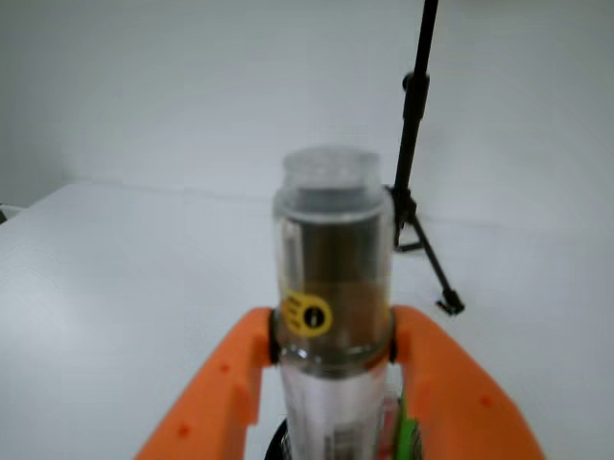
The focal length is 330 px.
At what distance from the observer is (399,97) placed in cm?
38.3

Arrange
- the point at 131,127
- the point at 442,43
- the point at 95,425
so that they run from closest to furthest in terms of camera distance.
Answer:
the point at 95,425
the point at 442,43
the point at 131,127

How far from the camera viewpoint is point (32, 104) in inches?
18.75

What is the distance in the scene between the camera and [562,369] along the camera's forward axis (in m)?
0.271

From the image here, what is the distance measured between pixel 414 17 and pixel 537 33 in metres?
0.122

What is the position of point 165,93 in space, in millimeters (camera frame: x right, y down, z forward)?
(-202, -189, 436)

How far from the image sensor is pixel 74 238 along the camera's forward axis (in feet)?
1.444

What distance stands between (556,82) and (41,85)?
2.146 ft

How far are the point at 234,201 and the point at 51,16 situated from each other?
32.0 centimetres

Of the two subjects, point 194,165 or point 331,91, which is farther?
point 194,165

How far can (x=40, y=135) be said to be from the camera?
50.6 cm

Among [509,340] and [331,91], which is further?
[331,91]

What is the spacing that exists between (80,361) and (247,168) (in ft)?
0.984

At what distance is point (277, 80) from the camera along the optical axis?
15.70 inches

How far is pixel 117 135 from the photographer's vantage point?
48.4cm

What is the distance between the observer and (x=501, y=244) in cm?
39.8

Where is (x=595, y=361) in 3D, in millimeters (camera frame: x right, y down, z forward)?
(234, 106, 273)

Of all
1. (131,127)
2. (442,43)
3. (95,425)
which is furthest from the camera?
(131,127)

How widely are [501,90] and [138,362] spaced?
1.493 feet

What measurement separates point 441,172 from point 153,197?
42.4cm

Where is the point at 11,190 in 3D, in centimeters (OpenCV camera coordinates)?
(-55.2, -8.2, 58.3)

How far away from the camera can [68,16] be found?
0.398 m

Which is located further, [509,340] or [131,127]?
[131,127]
